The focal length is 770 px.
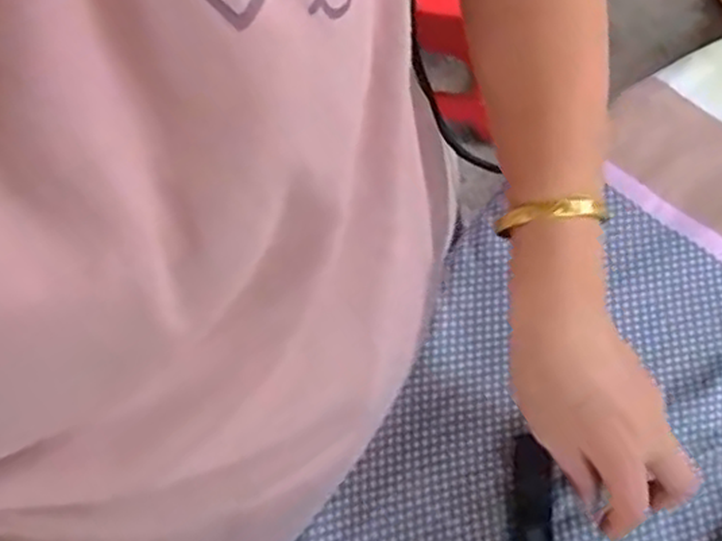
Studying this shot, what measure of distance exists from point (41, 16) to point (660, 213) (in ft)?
1.276

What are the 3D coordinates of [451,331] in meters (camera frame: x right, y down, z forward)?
(0.058, 0.036, 0.473)

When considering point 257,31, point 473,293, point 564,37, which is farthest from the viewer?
point 473,293

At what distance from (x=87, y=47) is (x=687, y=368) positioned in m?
0.383

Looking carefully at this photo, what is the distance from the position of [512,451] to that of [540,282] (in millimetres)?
131

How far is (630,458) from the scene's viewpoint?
0.360 metres

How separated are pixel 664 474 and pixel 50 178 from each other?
0.314 metres

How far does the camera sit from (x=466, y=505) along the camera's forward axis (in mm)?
448

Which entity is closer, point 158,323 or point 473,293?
point 158,323

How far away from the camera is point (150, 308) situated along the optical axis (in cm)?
22.3

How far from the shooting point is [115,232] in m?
0.207

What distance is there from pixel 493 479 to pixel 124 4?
1.127 feet

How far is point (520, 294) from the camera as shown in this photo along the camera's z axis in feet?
1.203

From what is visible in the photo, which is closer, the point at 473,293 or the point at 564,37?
the point at 564,37

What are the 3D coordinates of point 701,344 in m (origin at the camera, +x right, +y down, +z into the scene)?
(0.210, 0.046, 0.447)

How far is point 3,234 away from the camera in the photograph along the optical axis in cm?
19.8

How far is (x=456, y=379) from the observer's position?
18.29 inches

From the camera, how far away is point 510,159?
377mm

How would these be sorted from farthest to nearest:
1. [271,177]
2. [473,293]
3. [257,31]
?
[473,293] → [271,177] → [257,31]

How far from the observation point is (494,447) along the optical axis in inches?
17.73

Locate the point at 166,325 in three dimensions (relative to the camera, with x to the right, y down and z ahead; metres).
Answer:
(-0.053, 0.015, 0.233)

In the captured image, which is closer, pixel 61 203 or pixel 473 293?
pixel 61 203

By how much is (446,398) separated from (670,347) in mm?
140
